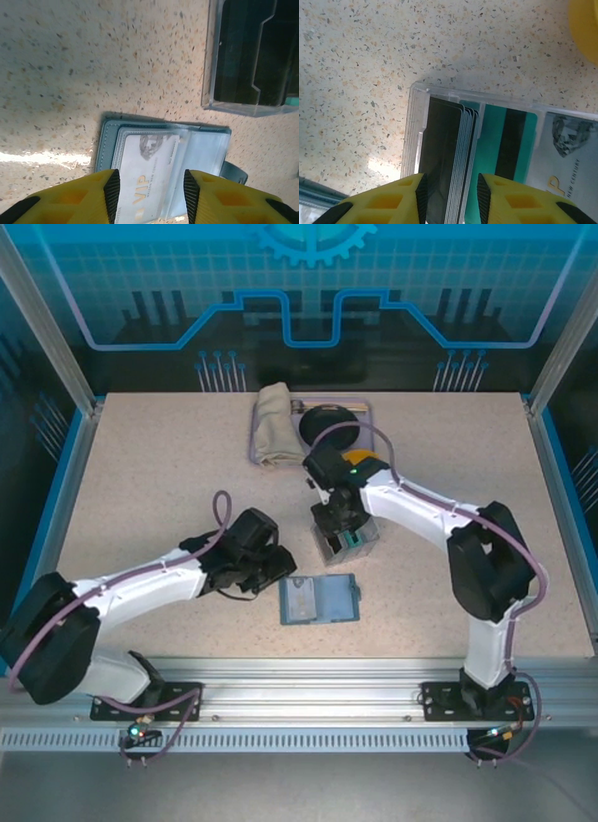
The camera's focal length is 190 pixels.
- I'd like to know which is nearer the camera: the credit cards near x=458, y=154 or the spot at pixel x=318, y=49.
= credit cards near x=458, y=154
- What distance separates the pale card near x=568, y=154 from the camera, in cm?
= 10.9
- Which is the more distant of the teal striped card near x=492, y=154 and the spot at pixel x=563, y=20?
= spot at pixel x=563, y=20
